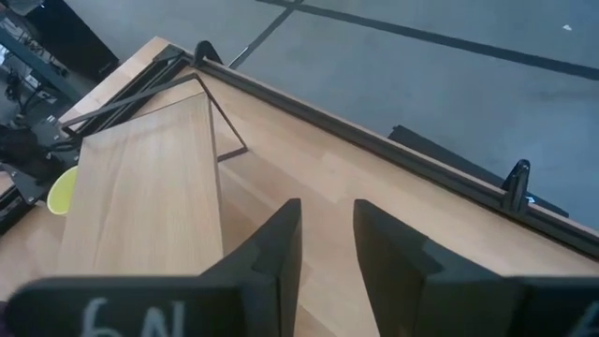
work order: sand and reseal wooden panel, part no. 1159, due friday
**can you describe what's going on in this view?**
a black two-fingered gripper is pointing at a light wood surface with a black rail along its edge. on the left there's a pale wooden panel with a dark metal frame around it, and a small yellow-green round thing beside it. the floor beyond is grey with dark lines.

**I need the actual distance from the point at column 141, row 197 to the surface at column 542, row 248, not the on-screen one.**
481 millimetres

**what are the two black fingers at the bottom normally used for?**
gripping and picking things up

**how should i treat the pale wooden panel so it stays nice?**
grip it gently, avoid scratching it

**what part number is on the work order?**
the part number is 1159.

